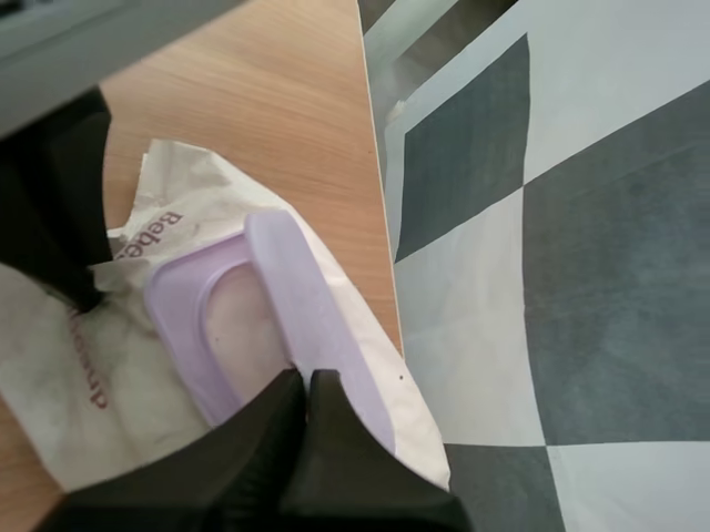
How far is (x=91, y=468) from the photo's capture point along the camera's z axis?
0.136m

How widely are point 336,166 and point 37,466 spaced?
0.212 m

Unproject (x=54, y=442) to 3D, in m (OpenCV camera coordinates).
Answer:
(-0.101, 0.058, 0.142)

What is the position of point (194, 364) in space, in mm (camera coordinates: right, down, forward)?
(-49, 28, 129)

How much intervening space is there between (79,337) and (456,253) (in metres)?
0.216

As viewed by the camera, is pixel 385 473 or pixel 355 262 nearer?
pixel 385 473

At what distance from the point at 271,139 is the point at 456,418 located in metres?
0.199

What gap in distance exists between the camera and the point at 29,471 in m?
0.157

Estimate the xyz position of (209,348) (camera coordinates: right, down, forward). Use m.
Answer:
(-0.046, 0.024, 0.132)

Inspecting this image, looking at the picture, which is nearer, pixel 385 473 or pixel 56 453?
pixel 385 473

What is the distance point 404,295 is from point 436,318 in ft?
0.128

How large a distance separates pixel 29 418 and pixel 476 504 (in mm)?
217

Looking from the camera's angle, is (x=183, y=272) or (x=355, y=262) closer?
(x=183, y=272)

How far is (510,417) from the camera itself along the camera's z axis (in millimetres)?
230

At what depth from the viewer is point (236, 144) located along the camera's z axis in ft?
0.785

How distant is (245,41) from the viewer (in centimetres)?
26.1

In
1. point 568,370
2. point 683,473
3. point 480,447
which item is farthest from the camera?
point 480,447

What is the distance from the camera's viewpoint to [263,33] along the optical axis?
27.1 centimetres

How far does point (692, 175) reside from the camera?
7.31 inches

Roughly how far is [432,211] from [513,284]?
9.4cm

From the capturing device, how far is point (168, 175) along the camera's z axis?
0.565 feet

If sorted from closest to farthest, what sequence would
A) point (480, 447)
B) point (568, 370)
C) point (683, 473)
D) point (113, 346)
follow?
point (113, 346) → point (683, 473) → point (568, 370) → point (480, 447)

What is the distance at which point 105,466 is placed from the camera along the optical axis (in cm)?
13.5
